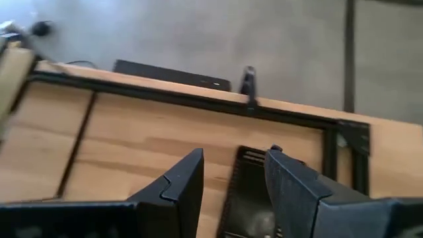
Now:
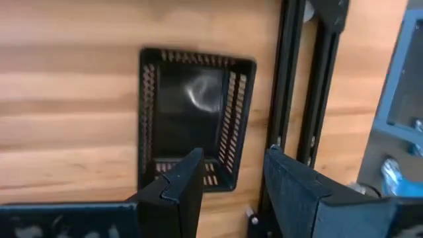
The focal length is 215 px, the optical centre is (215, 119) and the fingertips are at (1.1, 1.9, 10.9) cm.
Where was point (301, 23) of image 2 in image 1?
[337, 146]
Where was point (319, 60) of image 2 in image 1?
[356, 174]
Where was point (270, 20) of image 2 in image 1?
[315, 145]
